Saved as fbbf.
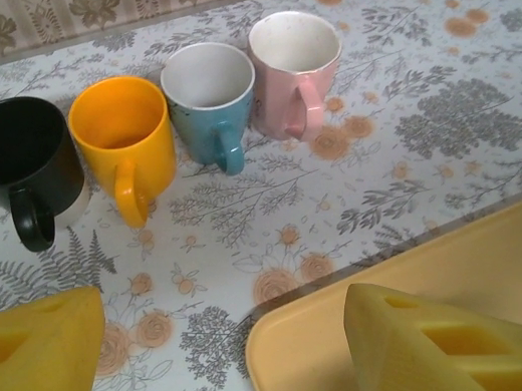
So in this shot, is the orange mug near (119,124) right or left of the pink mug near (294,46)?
Left.
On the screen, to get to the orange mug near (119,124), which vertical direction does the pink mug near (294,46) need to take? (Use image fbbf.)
Down.
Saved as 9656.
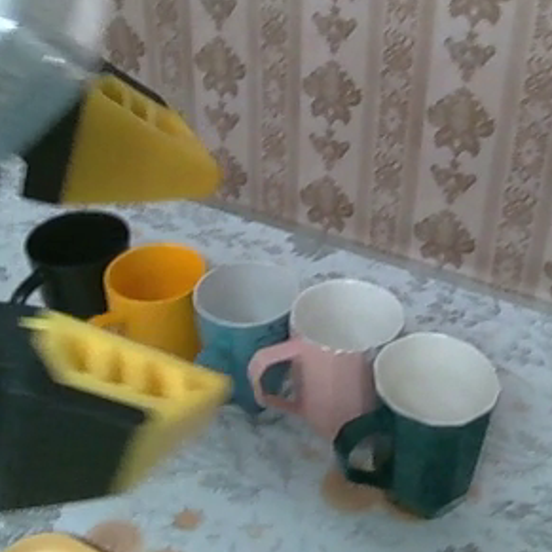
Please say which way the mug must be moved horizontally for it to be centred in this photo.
Left.
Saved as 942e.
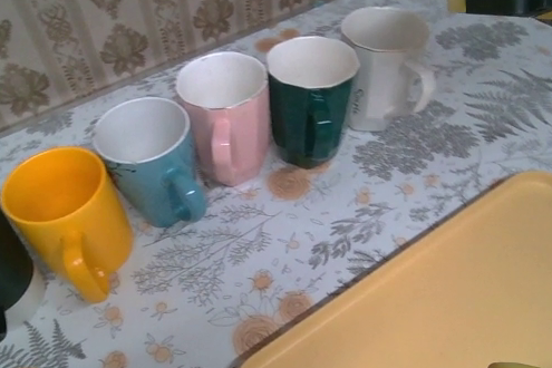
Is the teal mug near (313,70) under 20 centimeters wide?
Yes.
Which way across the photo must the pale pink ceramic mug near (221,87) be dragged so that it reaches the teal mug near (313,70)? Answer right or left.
Right.
